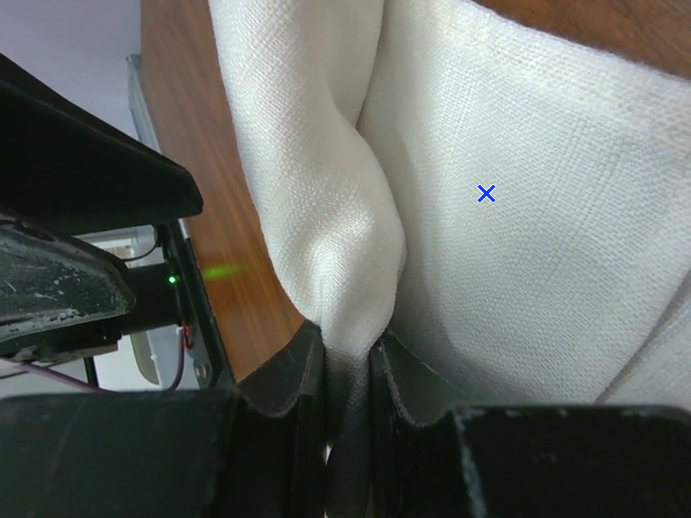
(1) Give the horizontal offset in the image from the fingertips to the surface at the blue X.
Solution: Right by 0.033 meters.
